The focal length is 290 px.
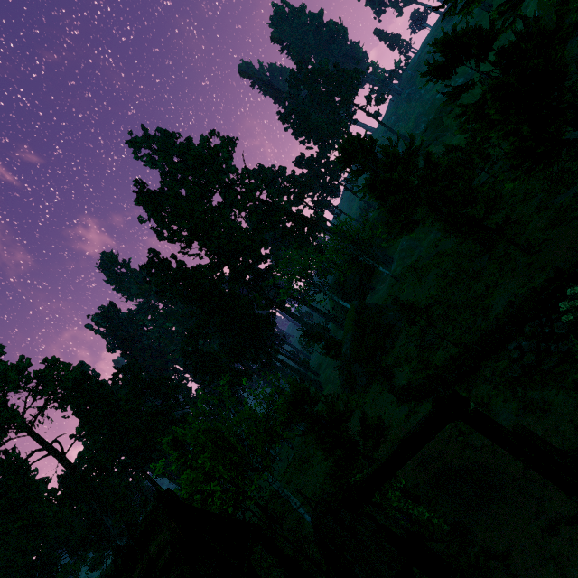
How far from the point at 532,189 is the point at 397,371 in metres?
17.3

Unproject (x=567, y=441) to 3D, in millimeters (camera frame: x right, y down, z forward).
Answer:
(6816, 3723, 7070)

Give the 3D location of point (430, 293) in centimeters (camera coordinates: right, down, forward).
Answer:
(1265, 44, 2588)

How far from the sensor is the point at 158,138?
172ft

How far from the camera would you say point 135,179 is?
46.5m

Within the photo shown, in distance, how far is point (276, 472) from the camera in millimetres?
39469

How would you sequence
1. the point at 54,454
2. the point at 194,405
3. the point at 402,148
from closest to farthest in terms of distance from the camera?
1. the point at 54,454
2. the point at 194,405
3. the point at 402,148

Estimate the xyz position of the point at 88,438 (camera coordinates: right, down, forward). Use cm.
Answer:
(-2736, 2045, 3953)

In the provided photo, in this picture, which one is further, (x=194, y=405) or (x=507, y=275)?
(x=194, y=405)

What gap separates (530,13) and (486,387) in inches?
2207

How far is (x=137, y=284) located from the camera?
3130 inches

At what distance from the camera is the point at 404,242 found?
4566 cm

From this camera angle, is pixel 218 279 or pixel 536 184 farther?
pixel 218 279

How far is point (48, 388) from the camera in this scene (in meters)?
42.9

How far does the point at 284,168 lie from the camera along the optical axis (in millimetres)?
68375

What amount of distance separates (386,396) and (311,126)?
60.9 m

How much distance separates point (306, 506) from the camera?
68.9 ft

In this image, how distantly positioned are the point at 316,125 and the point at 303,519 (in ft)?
223

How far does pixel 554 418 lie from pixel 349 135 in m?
21.5

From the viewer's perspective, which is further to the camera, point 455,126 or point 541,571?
point 455,126

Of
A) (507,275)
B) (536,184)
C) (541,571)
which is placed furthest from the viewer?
(536,184)

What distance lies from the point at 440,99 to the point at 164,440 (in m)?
83.9

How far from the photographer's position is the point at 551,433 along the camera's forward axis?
300 inches
